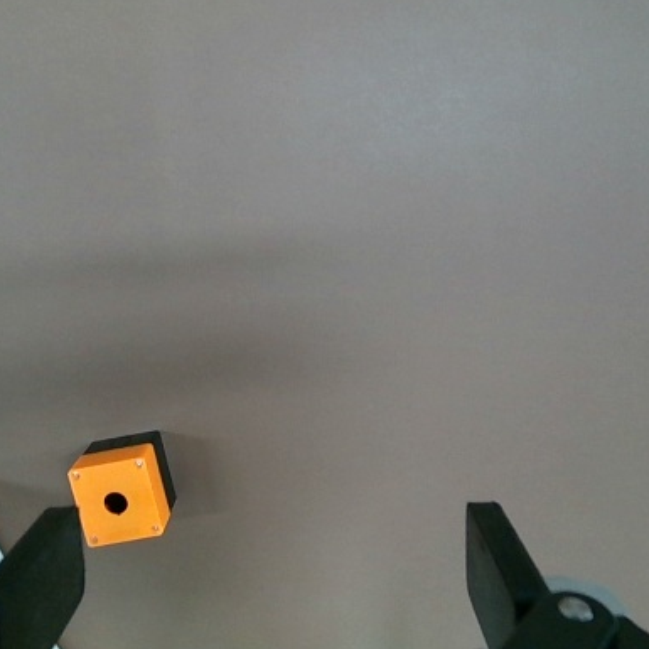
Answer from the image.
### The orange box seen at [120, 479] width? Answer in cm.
about 8.9 cm

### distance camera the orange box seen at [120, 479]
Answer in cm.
about 59.8 cm

